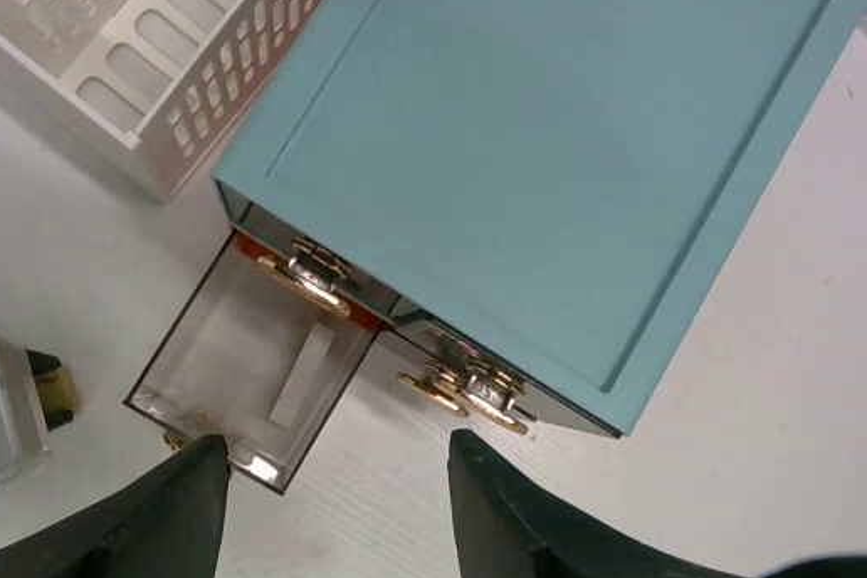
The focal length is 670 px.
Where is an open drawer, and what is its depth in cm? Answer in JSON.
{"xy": [249, 375], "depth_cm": 35.3}
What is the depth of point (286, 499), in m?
0.355
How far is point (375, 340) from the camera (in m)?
0.360
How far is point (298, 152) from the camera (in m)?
0.211
